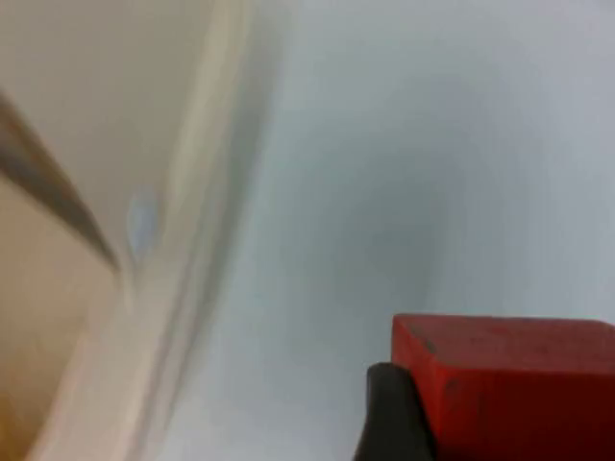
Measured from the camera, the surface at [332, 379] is 0.297 metres away.
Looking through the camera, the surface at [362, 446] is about 0.083 metres away.
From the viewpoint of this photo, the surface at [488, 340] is 0.110 metres away.
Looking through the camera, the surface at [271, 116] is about 0.330 metres away.
